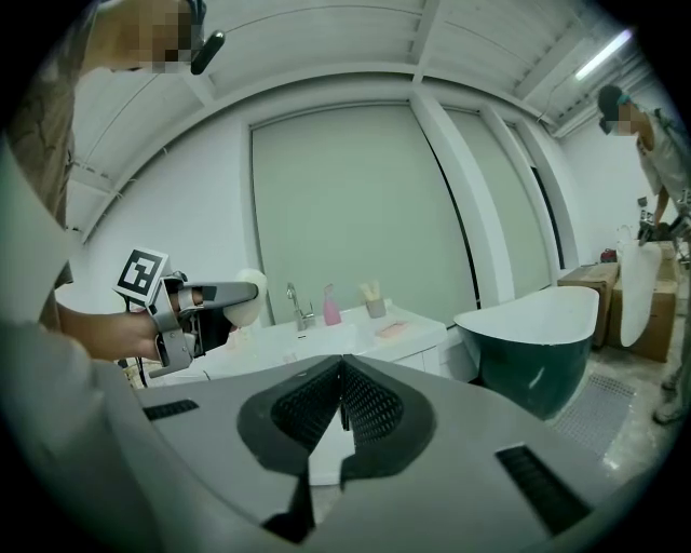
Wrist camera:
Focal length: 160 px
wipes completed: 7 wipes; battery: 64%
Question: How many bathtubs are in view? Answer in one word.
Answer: One

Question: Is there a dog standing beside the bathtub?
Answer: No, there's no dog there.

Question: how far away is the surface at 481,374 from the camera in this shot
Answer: About 62.8 cm.

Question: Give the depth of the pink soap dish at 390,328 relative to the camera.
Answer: About 60.5 cm.

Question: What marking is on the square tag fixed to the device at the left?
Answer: A black and white square code

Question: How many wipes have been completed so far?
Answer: 7 wipes

